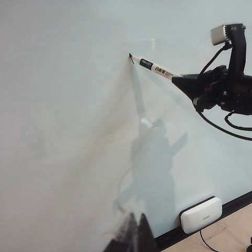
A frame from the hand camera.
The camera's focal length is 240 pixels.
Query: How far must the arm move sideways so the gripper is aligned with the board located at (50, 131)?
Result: left 19.4 centimeters
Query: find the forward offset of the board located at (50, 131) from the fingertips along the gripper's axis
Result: 31.4 centimeters
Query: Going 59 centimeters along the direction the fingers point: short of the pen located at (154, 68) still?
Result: no
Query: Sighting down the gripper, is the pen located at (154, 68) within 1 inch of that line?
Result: no
